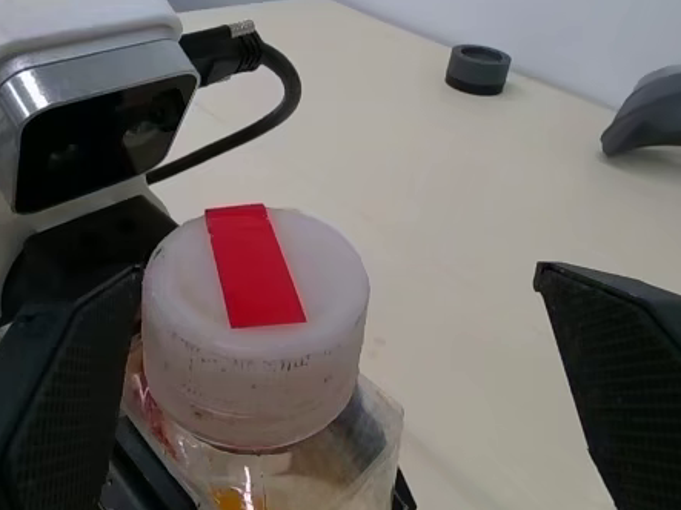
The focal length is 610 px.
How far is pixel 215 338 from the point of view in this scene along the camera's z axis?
92mm

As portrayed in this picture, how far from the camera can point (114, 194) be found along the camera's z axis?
162 mm

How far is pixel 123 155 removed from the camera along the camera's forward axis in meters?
0.141

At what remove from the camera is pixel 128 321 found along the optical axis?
0.095m

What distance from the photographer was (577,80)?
713 millimetres

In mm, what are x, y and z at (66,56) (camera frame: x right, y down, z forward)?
(-54, -40, 113)

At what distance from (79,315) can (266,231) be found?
0.143ft

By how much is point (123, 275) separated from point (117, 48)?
0.054 meters

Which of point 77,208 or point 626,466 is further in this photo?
point 77,208

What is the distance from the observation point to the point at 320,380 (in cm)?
9.8

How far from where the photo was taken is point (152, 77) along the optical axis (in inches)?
4.75

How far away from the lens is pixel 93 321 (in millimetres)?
78

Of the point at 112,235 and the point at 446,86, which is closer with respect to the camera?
the point at 112,235

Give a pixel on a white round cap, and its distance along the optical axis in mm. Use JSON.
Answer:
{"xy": [249, 381], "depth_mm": 93}

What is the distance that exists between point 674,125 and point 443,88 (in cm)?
22.9

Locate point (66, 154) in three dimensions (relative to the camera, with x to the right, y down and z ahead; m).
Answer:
(-0.059, -0.022, 0.125)
